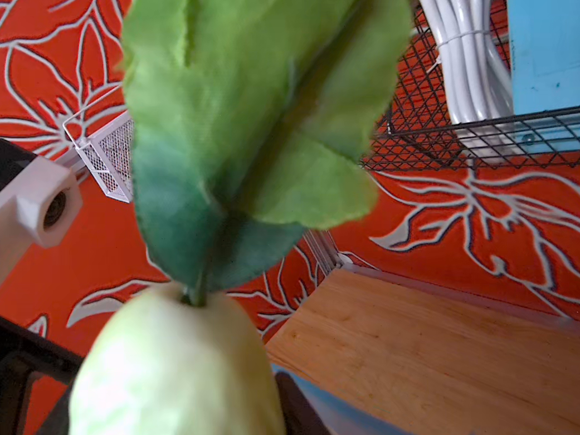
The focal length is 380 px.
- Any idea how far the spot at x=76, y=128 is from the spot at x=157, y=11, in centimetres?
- 55.5 centimetres
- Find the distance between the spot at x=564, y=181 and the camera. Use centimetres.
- 45.0 centimetres
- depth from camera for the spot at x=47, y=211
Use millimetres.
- 155 millimetres
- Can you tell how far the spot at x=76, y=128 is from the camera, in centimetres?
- 50.6 centimetres
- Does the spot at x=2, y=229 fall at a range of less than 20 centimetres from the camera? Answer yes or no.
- yes
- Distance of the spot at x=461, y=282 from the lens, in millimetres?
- 628 millimetres
